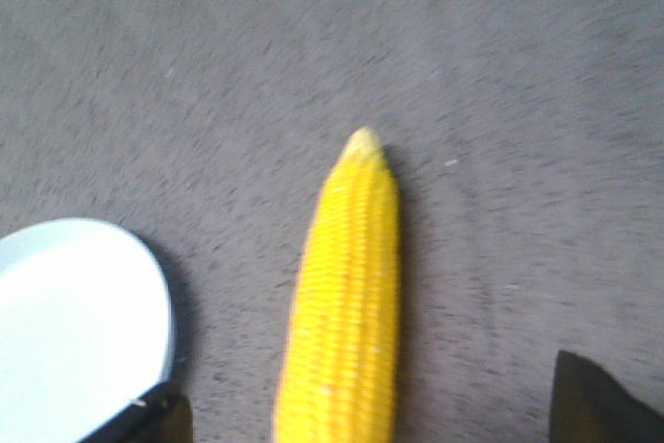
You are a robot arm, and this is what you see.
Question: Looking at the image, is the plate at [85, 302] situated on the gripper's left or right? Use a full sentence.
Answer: The side of the gripper that the plate is on is the left.

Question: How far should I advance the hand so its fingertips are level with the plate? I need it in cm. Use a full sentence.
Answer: To be level with the plate, the gripper must still advance 21.4 centimetres.

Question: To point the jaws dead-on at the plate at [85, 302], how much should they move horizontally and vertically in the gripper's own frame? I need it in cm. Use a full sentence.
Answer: In the gripper's frame, pointing the fingers straight at the plate at [85, 302] calls for a shift of 17.2 centimetres left and 7.2 centimetres down.

